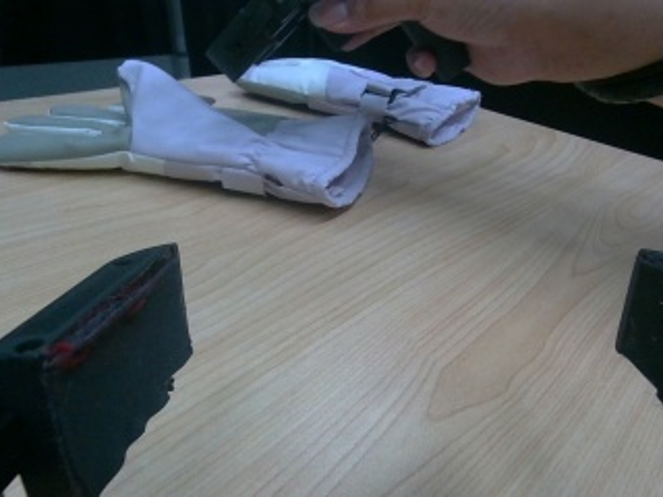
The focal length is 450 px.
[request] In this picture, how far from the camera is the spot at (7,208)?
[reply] 264 mm
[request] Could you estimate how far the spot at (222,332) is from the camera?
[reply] 186 mm
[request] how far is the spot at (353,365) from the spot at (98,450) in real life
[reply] 115 mm
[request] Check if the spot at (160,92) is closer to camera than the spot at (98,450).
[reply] no
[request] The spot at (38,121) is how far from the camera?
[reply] 317 mm
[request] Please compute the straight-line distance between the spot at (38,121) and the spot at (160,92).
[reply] 89 mm
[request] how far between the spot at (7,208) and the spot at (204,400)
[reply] 191 mm
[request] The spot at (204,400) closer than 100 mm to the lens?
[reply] no
